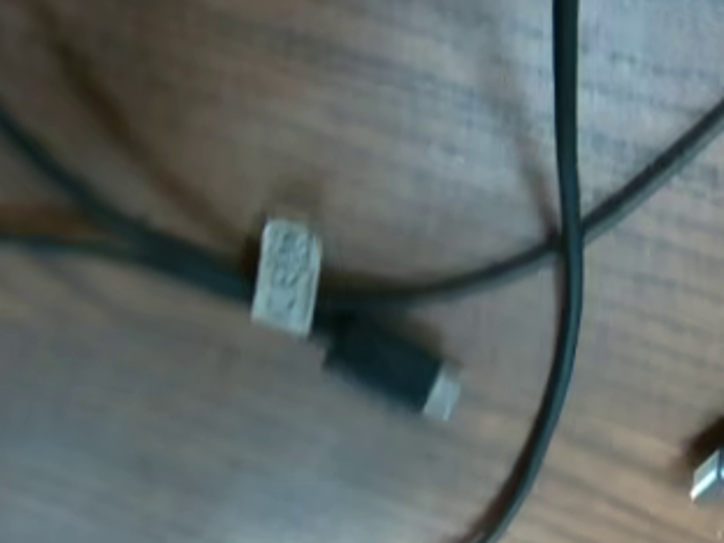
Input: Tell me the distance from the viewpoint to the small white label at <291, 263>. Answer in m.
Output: About 0.132 metres.
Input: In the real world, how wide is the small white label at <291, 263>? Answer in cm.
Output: About 1.0 centimetres.
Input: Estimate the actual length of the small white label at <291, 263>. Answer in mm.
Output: About 19 millimetres.
